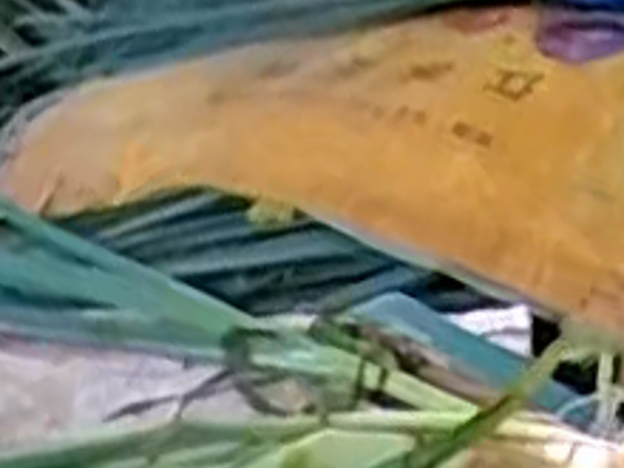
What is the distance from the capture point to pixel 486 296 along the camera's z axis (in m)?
0.812

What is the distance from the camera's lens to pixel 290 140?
36.87 inches

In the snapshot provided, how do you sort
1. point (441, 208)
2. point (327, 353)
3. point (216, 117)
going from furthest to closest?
point (216, 117) → point (441, 208) → point (327, 353)

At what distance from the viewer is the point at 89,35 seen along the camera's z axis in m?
1.564

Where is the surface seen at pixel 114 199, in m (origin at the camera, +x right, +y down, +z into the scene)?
(-0.118, -0.020, 0.978)

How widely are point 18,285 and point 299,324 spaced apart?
0.163 meters

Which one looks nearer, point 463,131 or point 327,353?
point 327,353

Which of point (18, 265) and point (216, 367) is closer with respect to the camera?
point (216, 367)

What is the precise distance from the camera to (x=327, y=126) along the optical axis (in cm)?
92.8

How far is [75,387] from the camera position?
31.89 inches

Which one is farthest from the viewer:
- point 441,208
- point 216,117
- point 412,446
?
point 216,117

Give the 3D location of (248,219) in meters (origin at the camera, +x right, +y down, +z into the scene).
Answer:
(-0.035, -0.008, 0.895)

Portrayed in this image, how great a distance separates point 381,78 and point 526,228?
0.163 meters

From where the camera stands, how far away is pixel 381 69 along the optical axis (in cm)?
95.9

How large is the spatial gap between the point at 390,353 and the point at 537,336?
73mm

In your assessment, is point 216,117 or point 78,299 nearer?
point 78,299

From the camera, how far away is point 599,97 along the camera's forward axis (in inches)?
35.14

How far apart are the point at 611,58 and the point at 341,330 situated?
26.4cm

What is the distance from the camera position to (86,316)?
33.16 inches

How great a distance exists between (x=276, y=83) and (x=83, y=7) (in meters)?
0.613

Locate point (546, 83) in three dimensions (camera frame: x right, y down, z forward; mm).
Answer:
(133, -86, 914)

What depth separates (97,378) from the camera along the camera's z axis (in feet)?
2.663

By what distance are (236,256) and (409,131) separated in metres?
0.117
